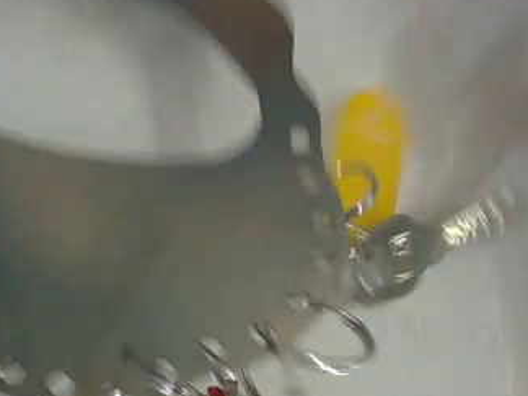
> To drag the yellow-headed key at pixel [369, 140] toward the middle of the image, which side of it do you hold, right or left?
Left.
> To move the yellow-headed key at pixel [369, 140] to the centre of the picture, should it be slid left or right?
Left.
